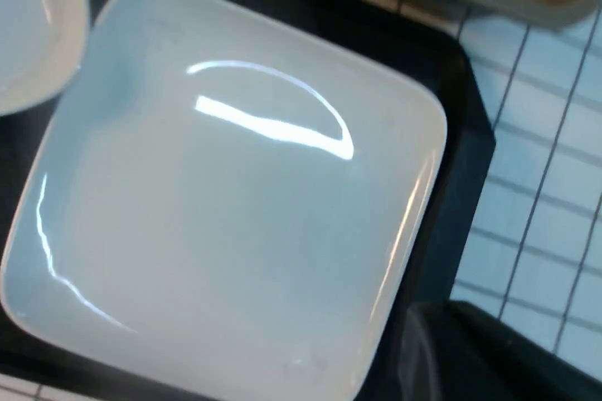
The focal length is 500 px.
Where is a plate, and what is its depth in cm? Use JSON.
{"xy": [221, 209], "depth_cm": 32.9}
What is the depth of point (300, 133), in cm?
33.3
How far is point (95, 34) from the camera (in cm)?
30.4
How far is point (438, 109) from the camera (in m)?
0.327
